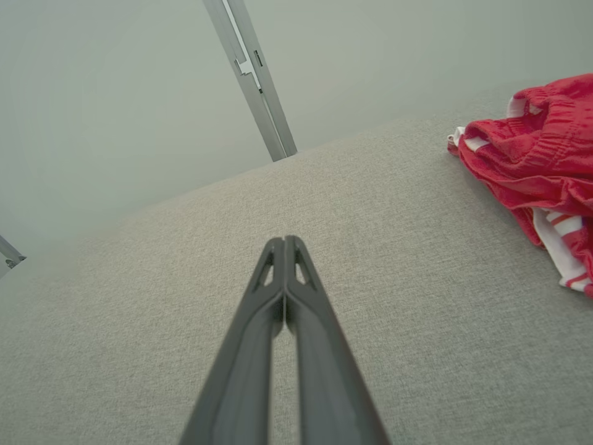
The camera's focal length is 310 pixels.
Can you tell if the spot at (548,244) is more than 100 mm away from the camera? Write 1 for yes and 0 for no.
1
How far off is the spot at (120,161) from whoever took this picture? I need it in millimetres. A rough figure will do. Leave out the unit.
701
Let me know the depth of the spot at (47,138). I need it in millimetres. A rough figure will do. Leave out the unit.
668
What depth does the camera see the spot at (538,109) at? I need it in millimetres. A rough figure will do. Leave out the unit.
236
What's the camera's distance to the spot at (459,54)? I need it in millimetres. A rough figure will do. Leave out the unit.
558
